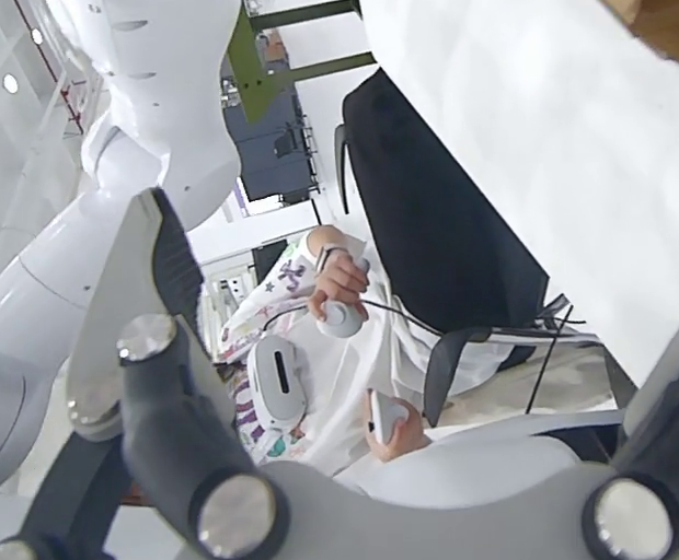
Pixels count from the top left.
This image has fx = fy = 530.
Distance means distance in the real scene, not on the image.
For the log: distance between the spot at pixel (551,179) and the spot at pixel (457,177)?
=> 15.4 inches
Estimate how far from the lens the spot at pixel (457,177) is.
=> 27.3 inches
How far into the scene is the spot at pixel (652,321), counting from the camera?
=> 10.3 inches
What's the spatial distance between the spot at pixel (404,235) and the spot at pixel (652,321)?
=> 20.3 inches
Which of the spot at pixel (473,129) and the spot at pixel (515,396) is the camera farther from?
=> The spot at pixel (515,396)
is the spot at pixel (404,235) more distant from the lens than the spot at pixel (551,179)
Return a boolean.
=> True
